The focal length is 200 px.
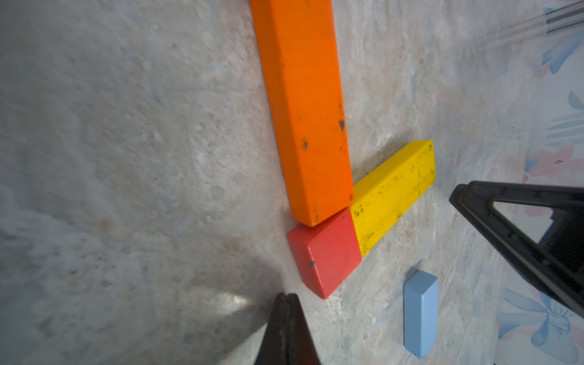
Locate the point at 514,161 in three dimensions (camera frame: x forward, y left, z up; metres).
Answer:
(0.358, -0.397, 0.040)

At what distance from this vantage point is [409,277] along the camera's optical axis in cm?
17.5

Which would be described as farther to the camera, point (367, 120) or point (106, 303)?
point (367, 120)

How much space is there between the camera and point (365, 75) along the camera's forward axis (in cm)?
11.5

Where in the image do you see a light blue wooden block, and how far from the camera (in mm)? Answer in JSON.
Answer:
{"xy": [420, 316], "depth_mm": 163}

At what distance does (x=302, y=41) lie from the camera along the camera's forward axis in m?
0.073

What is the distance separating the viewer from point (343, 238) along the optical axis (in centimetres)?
9.7

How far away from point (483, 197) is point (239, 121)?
160 millimetres

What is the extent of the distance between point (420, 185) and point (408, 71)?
2.92 inches

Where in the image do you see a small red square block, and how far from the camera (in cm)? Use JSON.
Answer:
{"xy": [328, 250], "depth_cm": 9.2}

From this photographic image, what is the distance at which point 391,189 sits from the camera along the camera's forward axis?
11.7 cm

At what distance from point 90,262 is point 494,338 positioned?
0.672 meters

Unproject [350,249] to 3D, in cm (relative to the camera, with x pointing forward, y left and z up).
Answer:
(10.1, -3.1, -2.9)

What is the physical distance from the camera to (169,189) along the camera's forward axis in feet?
0.221

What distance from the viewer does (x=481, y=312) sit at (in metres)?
0.336

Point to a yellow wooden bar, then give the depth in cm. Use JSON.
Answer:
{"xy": [392, 189], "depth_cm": 11.7}

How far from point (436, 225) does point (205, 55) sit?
0.225 meters

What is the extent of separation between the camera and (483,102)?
9.26 inches

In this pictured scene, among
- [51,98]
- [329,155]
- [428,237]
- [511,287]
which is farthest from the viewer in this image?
[511,287]

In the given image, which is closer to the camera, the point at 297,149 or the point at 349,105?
the point at 297,149
